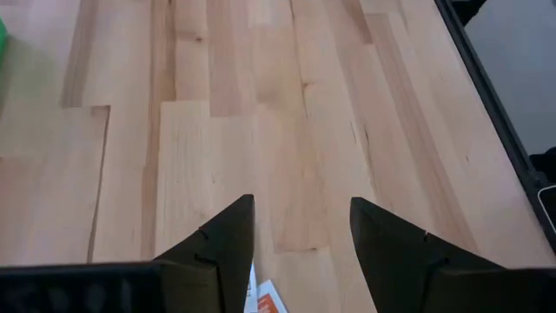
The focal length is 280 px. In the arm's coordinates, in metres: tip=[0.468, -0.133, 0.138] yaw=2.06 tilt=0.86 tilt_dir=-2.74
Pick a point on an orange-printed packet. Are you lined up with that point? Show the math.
Orange-printed packet: pixel (267, 296)
Spot straight below the gripper: (279, 259)
Error right in the picture ≈ -0.009 m
Error up in the picture ≈ -0.025 m
Picture right, in the arm's axes = (cos(yaw), sin(yaw)) = (cos(2.06), sin(2.06)) = (-0.470, 0.883)
Picture up, in the arm's axes = (-sin(yaw), cos(yaw)) = (-0.883, -0.470)
Move = error right × picture right + error up × picture up = -0.009 × (-0.470, 0.883) + (-0.025) × (-0.883, -0.470) = (0.026, 0.004) m
Goal = tip + move = (0.468, -0.133) + (0.026, 0.004) = (0.494, -0.129) m
Length of the move = √(0.026² + 0.004²) = 0.026 m
Lined up (within 0.02 m)? 0.026 ≥ 0.02, so no
